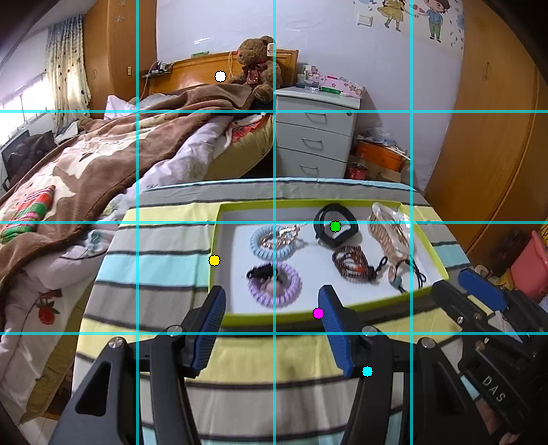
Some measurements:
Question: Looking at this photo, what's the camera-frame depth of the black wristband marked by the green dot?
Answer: Roughly 28.8 centimeters.

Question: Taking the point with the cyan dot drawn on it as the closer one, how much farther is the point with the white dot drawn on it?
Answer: Roughly 115.8 centimeters.

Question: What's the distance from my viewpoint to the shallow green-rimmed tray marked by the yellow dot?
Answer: Roughly 21.3 centimeters.

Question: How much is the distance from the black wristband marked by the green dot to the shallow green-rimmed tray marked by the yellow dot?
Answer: Roughly 17.2 centimeters.

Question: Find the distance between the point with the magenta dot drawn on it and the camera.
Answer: Roughly 17.5 centimeters.

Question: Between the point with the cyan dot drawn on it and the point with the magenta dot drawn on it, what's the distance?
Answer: Roughly 12.3 centimeters.

